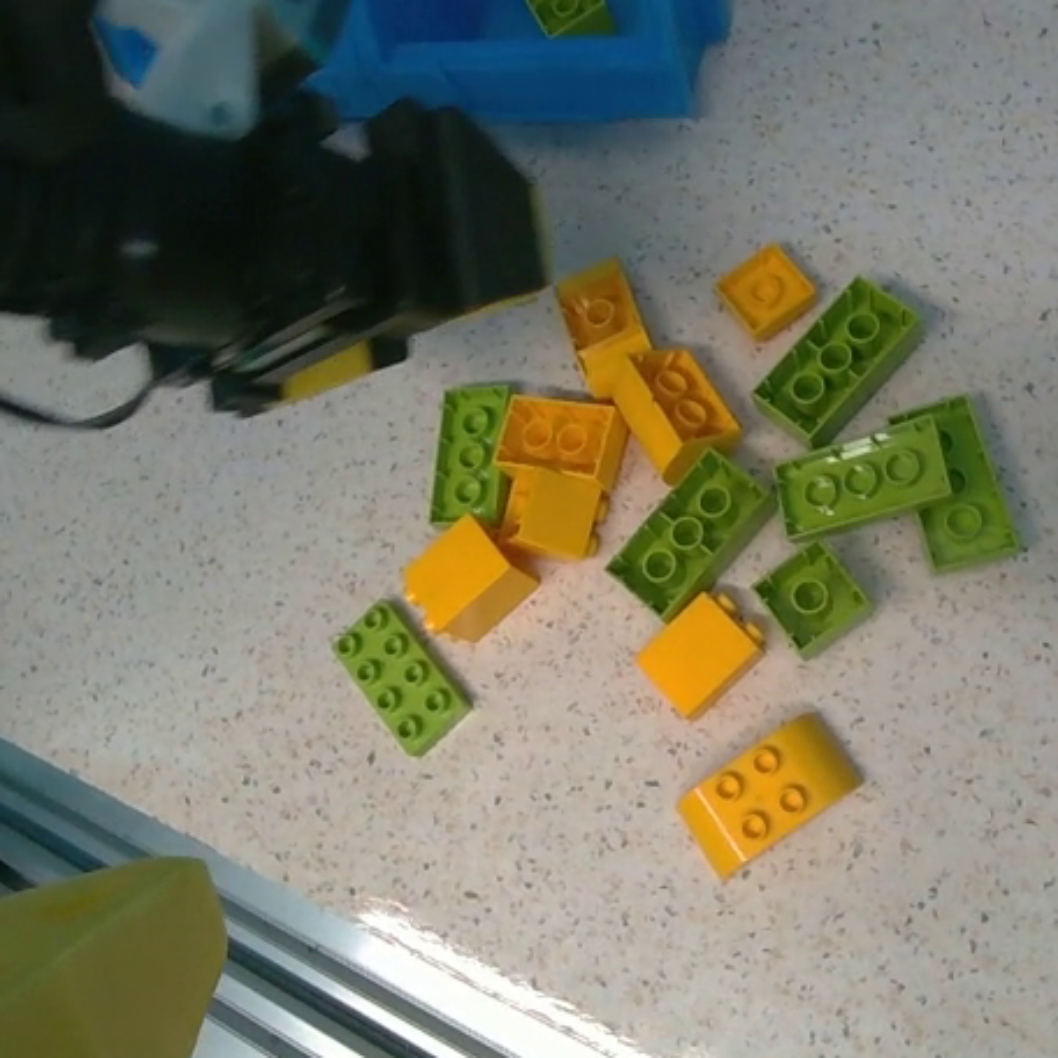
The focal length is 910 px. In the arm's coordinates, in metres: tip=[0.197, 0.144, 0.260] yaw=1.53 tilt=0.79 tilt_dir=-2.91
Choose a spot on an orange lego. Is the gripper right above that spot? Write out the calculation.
Orange lego: pixel (796, 773)
Spot straight below the gripper: (849, 858)
Error right in the picture ≈ -0.014 m
Error up in the picture ≈ 0.029 m
Picture right, in the arm's axes = (cos(yaw), sin(yaw)) = (cos(1.53), sin(1.53)) = (0.041, 0.999)
Picture up, in the arm's axes = (-sin(yaw), cos(yaw)) = (-0.999, 0.041)
Move = error right × picture right + error up × picture up = -0.014 × (0.041, 0.999) + 0.029 × (-0.999, 0.041) = (-0.030, -0.013) m
Goal = tip + move = (0.197, 0.144) + (-0.030, -0.013) = (0.167, 0.131) m
Length of the move = √((-0.030)² + (-0.013)²) = 0.033 m
Lined up (within 0.02 m)? 0.033 ≥ 0.02, so no
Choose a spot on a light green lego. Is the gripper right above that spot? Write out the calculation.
Light green lego: pixel (813, 595)
Spot straight below the gripper: (849, 858)
Error right in the picture ≈ -0.006 m
Error up in the picture ≈ 0.095 m
Picture right, in the arm's axes = (cos(yaw), sin(yaw)) = (cos(1.53), sin(1.53)) = (0.041, 0.999)
Picture up, in the arm's axes = (-sin(yaw), cos(yaw)) = (-0.999, 0.041)
Move = error right × picture right + error up × picture up = -0.006 × (0.041, 0.999) + 0.095 × (-0.999, 0.041) = (-0.095, -0.002) m
Goal = tip + move = (0.197, 0.144) + (-0.095, -0.002) = (0.102, 0.142) m
Length of the move = √((-0.095)² + (-0.002)²) = 0.095 m
Lined up (within 0.02 m)? 0.095 ≥ 0.02, so no
